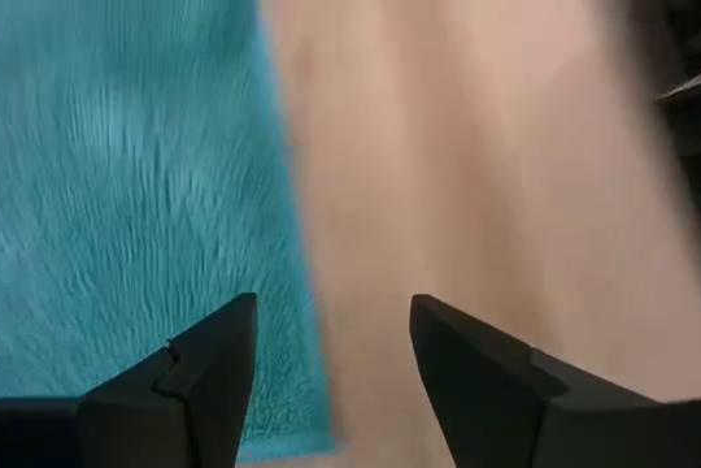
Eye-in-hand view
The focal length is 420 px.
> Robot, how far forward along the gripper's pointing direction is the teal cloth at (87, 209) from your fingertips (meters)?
0.036
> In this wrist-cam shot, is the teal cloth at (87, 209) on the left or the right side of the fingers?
left
